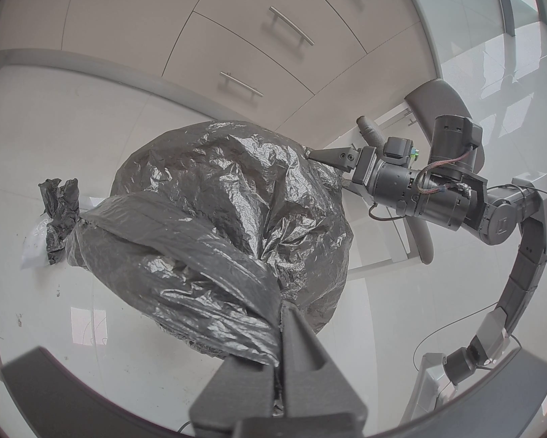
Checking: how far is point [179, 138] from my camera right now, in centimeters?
Its depth is about 12.2 centimetres.
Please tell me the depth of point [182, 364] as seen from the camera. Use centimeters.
Somewhere near 29.9 centimetres.
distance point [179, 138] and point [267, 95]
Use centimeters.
Around 52.4 centimetres, point to point.
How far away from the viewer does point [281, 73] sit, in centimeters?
That's 43.3 centimetres.
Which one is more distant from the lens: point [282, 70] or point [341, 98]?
Point [341, 98] is further away.
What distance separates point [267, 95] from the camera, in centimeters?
Somewhere near 50.7 centimetres.
